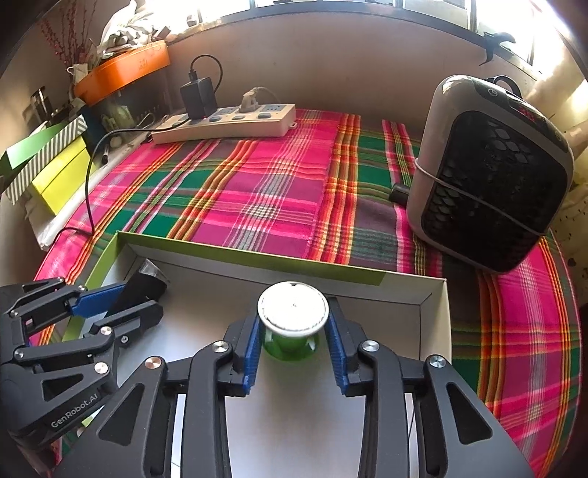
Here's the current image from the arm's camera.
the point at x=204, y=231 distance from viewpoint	18.6 cm
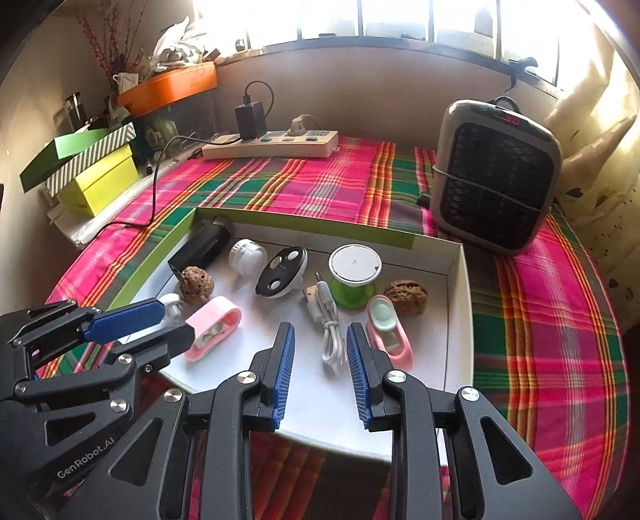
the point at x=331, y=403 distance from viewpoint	12.8 cm
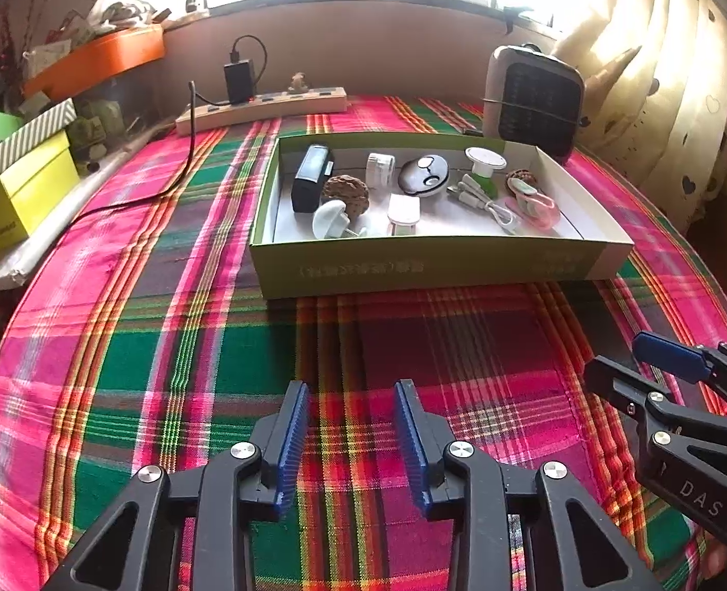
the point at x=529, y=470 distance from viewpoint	6.9 cm
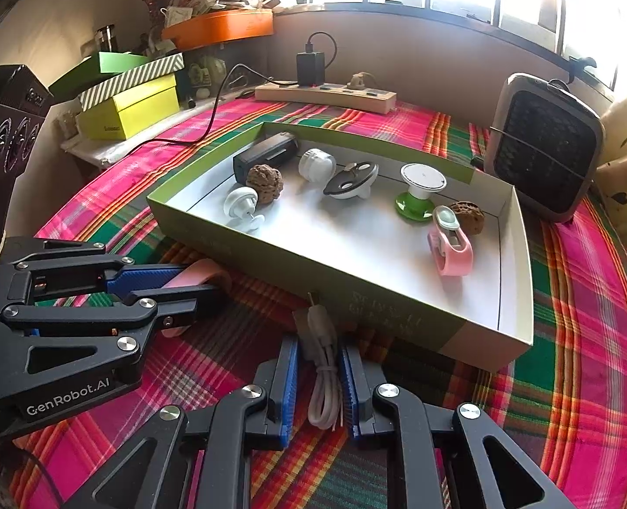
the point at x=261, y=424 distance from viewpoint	6.5 cm
